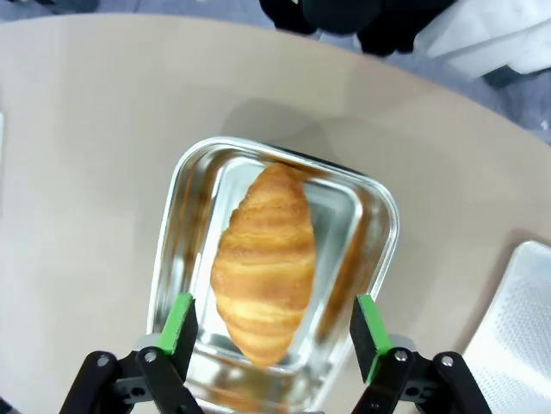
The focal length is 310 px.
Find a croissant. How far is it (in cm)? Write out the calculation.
Position in the image: (263, 264)
Edges: (217, 249), (313, 278)
Apparent size = sqrt((313 - 217)**2 + (278 - 249)**2) = 100 px
Physical size ~ 6.3 cm
Depth = focal length * physical size / apparent size = 310 * 6.3 / 100 = 19.5 cm
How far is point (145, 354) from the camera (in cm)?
8.9
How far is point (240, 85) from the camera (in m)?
0.20
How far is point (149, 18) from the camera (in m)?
0.19
